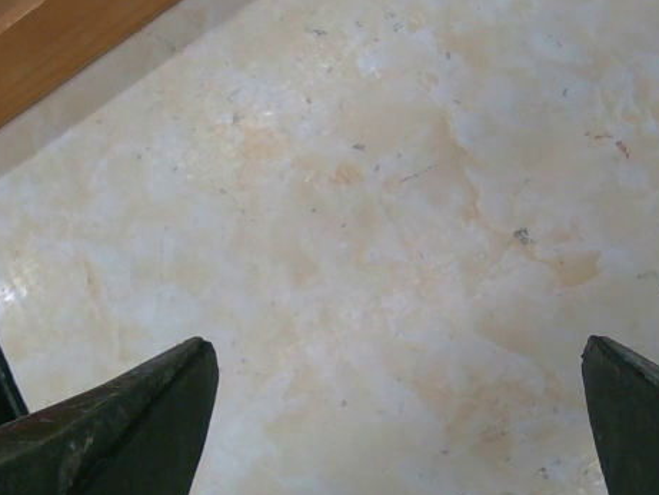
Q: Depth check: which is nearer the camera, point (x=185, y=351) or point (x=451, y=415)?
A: Point (x=185, y=351)
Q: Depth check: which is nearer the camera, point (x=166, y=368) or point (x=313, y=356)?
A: Point (x=166, y=368)
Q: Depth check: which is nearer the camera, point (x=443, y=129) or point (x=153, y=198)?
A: Point (x=443, y=129)
